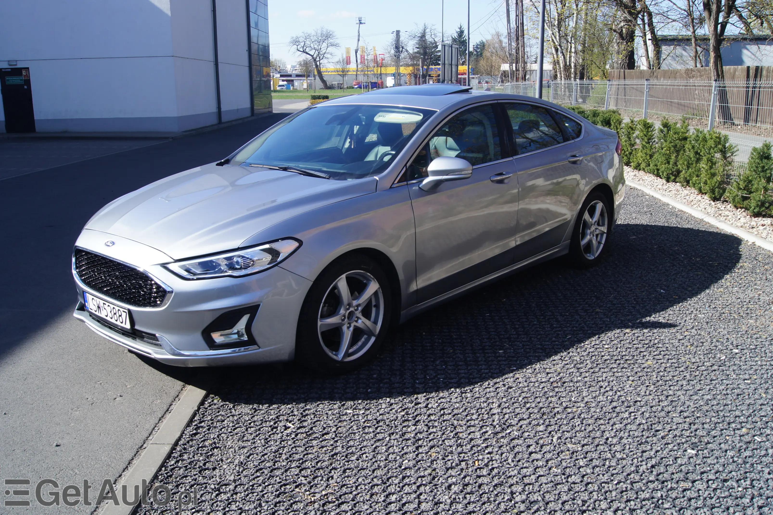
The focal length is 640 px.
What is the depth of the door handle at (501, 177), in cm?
426.1
